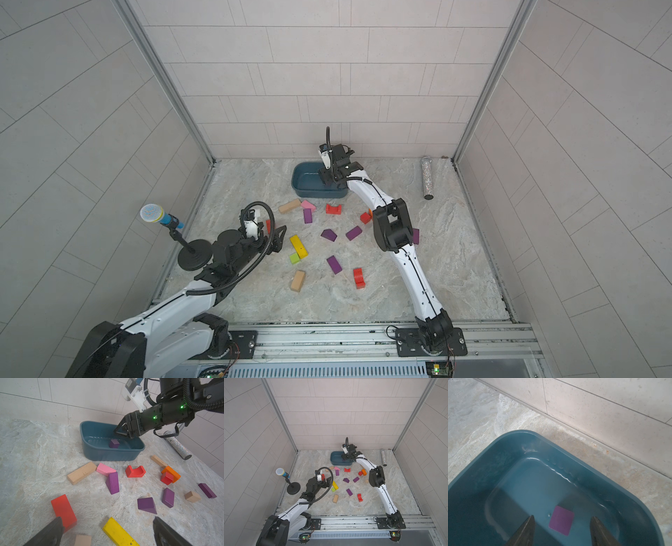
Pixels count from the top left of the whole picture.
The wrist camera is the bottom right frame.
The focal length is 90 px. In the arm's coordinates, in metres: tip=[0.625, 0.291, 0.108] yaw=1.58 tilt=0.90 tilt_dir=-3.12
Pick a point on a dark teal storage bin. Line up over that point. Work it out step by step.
Dark teal storage bin: pixel (475, 479)
Going straight down, the gripper lands at: (563, 517)
Gap right in the picture ≈ -0.134 m
Gap up in the picture ≈ 0.047 m
Picture right, in the arm's axes = (cos(yaw), sin(yaw)) = (cos(1.58), sin(1.58)) = (-0.009, 1.000)
Picture up, in the arm's axes = (-sin(yaw), cos(yaw)) = (-1.000, -0.009)
Move = gap right * picture right + gap up * picture up = -0.134 * (-0.009, 1.000) + 0.047 * (-1.000, -0.009) = (-0.046, -0.134) m
Target = tip + move = (0.625, 0.291) + (-0.046, -0.134) = (0.579, 0.157) m
Length of the move = sqrt((-0.046)^2 + (-0.134)^2) = 0.142 m
Lined up before moving (within 0.02 m)? 0.142 >= 0.02, so no
